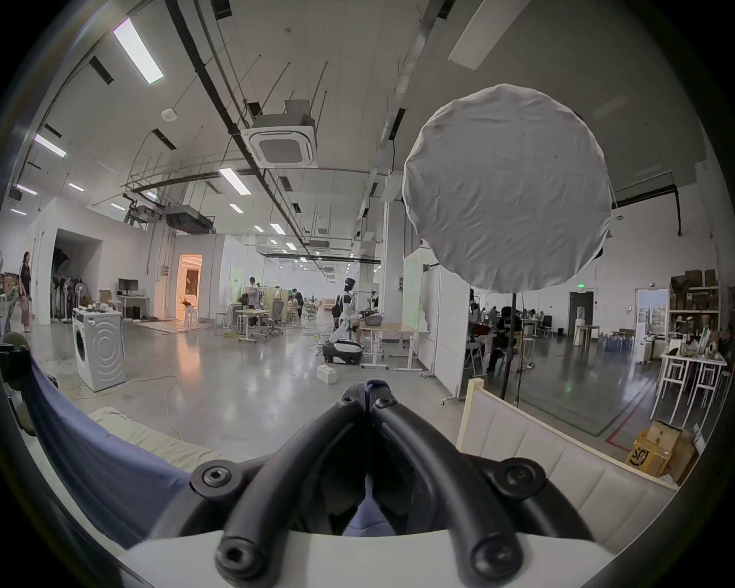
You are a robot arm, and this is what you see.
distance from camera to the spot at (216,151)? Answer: 4.2 metres.
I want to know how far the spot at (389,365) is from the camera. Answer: 3.9 metres.
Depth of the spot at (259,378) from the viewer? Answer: 2.7 metres.
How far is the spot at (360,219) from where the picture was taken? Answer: 7.5 metres.
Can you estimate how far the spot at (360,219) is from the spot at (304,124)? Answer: 5.4 metres.
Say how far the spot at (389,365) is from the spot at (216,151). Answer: 7.1 metres.
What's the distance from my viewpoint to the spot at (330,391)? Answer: 2.6 metres.
